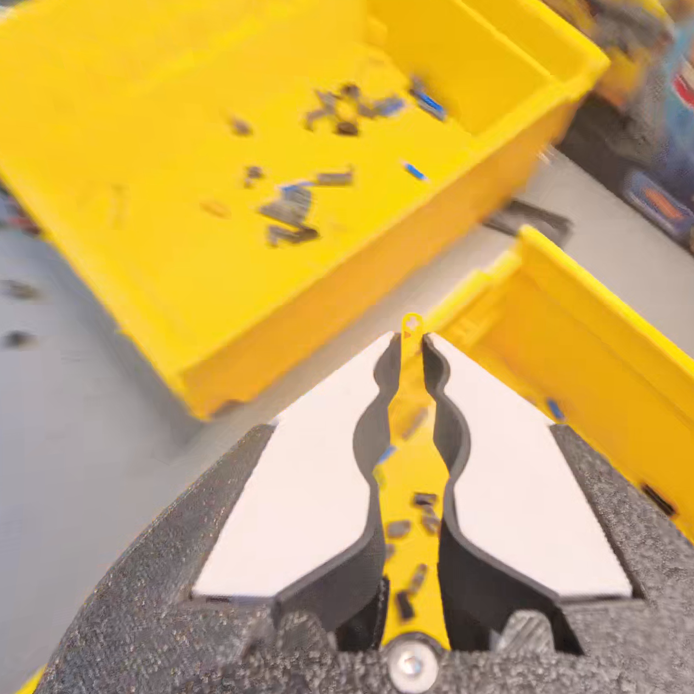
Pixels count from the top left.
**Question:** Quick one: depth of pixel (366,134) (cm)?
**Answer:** Roughly 35.7 centimeters from the viewpoint.

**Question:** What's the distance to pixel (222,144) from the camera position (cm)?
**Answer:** 36.4 centimeters.

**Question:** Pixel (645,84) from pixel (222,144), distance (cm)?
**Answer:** Just about 29.0 centimeters.

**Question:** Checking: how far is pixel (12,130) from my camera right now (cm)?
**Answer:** It's roughly 30.1 centimeters from the lens.

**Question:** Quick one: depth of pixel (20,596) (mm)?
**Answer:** 264 millimeters, roughly.

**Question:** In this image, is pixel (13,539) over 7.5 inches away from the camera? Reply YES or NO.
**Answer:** YES

